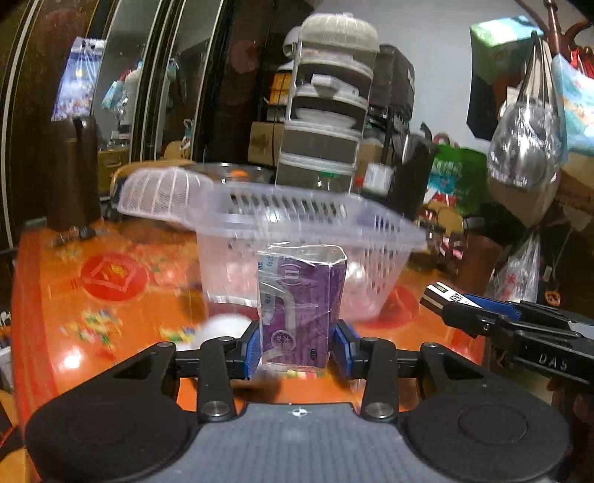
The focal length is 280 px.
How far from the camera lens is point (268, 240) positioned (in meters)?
0.270

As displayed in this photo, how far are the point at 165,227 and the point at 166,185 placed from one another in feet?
0.456

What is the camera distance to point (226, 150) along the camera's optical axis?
1373 millimetres

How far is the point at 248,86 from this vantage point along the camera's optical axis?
1300 millimetres

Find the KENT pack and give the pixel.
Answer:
(446, 294)

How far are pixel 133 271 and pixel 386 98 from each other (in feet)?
3.854

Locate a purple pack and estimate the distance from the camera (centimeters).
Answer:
(301, 305), 12.5 centimeters

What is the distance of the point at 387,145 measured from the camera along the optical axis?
1.122 meters

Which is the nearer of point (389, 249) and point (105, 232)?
point (389, 249)

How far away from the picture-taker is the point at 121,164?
46.65 inches

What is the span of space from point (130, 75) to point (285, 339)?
6.661 feet

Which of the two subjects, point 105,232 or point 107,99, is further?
point 107,99

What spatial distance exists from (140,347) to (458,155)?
1.286m

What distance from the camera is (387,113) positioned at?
104.1 cm

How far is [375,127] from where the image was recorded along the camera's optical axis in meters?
1.065

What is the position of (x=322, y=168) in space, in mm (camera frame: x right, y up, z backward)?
(70, 254, -714)

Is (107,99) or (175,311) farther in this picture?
(107,99)

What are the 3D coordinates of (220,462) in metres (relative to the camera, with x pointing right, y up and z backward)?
(-0.015, -0.039, -0.043)

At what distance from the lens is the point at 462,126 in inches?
43.28
